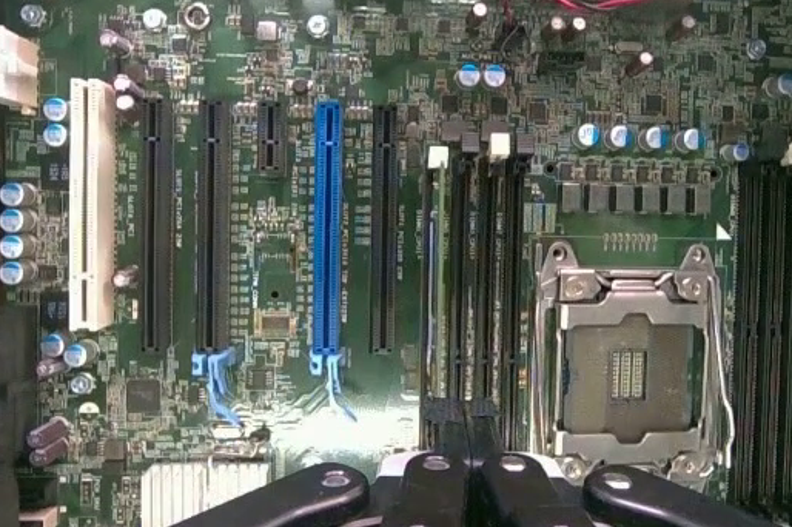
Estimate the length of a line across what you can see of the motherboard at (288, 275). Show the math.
Actual span: about 27.1 cm
Edge pixels: (5, 274), (737, 278)
Span in the image = sqrt((737 - 5)^2 + (278 - 274)^2) = 732 px
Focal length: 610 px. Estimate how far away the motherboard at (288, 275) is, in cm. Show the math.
Distance from the camera = focal length * actual span / span in the image = 610 * 27.1 / 732 = 22.6 cm
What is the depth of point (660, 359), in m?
0.235
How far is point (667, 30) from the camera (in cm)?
23.4
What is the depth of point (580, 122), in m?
0.233
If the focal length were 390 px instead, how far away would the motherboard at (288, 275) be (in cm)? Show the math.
Distance from the camera = focal length * actual span / span in the image = 390 * 27.1 / 732 = 14.4 cm
